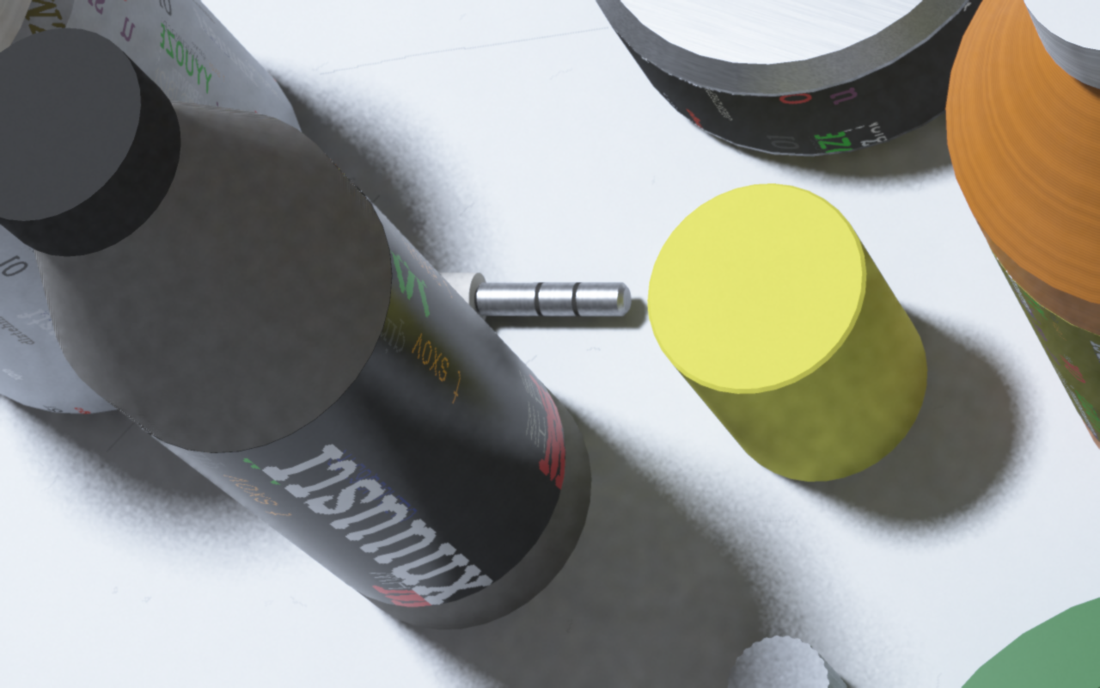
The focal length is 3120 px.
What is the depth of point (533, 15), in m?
0.620
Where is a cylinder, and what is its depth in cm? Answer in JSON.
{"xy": [788, 331], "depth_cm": 52.4}
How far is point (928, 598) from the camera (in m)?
0.548
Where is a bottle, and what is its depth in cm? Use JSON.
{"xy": [285, 337], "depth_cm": 47.0}
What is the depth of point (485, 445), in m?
0.531
